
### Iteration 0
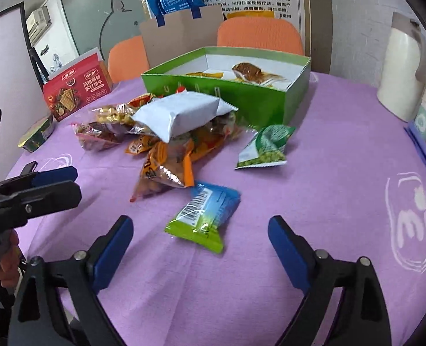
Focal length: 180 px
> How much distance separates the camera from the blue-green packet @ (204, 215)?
About 138 mm
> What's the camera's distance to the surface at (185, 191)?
About 185 mm
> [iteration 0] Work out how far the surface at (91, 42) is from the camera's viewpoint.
About 900 mm

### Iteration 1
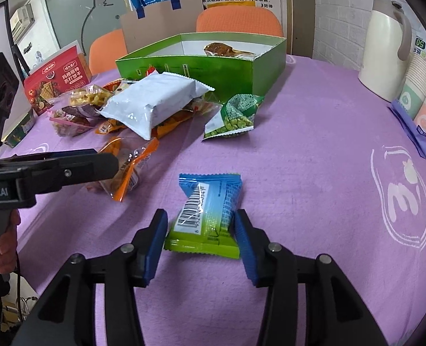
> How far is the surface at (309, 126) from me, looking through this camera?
About 185 mm
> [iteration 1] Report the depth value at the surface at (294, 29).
About 676 mm
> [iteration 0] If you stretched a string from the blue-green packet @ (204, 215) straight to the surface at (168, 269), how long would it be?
About 58 mm
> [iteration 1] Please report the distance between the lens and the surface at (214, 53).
About 227 mm
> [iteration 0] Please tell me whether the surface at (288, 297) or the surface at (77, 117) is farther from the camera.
The surface at (77, 117)
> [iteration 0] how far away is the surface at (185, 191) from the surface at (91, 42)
About 1614 mm
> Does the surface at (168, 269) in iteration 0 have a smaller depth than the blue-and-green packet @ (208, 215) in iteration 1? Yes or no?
No
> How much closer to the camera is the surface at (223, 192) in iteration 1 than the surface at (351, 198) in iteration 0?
28 mm
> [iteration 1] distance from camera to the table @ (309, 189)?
About 136 mm
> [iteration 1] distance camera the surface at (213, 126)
About 173 mm
